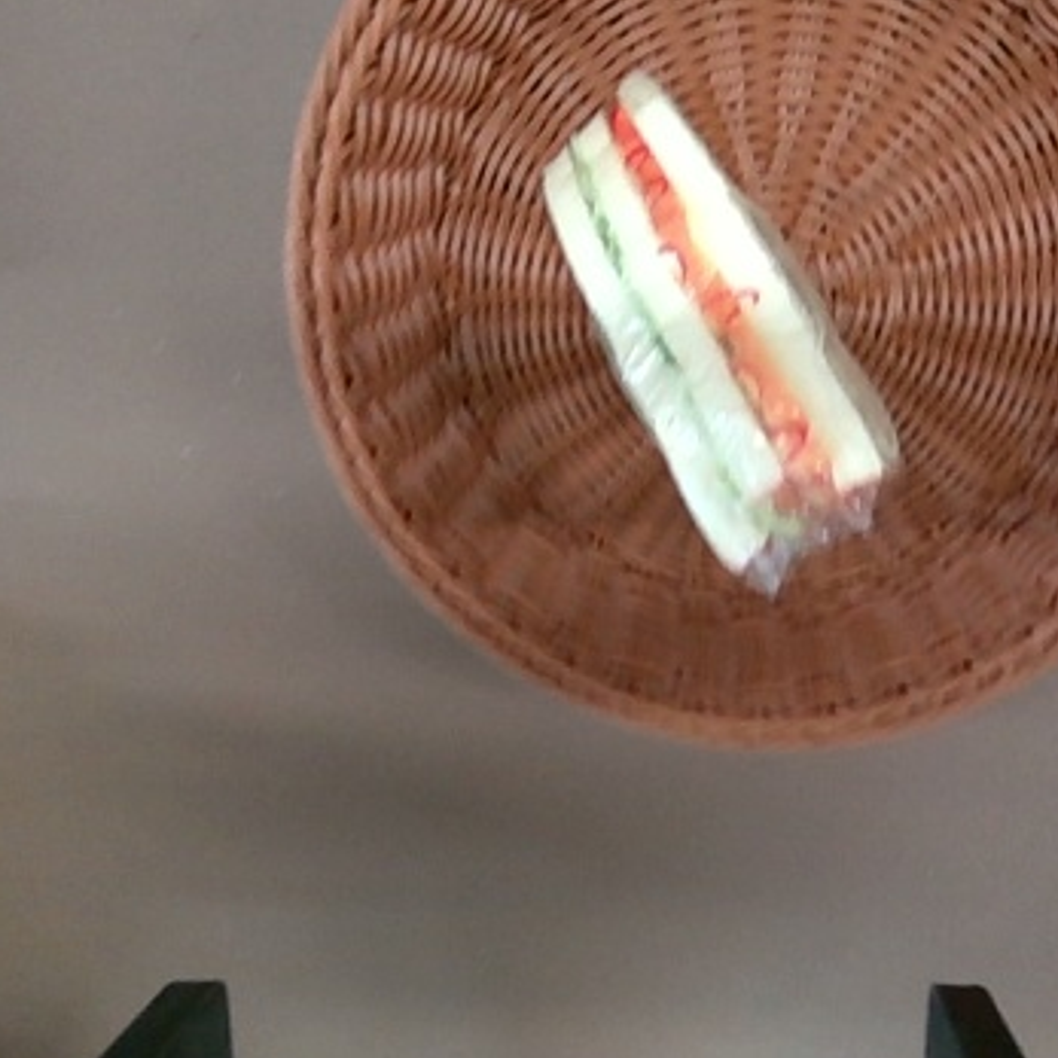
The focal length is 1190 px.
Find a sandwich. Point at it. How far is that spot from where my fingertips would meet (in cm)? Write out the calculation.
Where the fingertips would meet: at (588, 1001), depth ≈ 16.3 cm
Sandwich: at (718, 367), depth ≈ 31.0 cm
Forward = object depth - fingertip depth = 31.0 - 16.3 = 14.7 cm
Right of the fingertips ≈ 2.3 cm
Down from the fingertips ≈ -11.9 cm
Total distance = √(forward² + right² + down²) = √(14.7² + 2.3² + (-11.9)²) = 19.1 cm
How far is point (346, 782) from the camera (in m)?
0.491
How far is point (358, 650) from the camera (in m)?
0.466
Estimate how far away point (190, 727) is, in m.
0.484
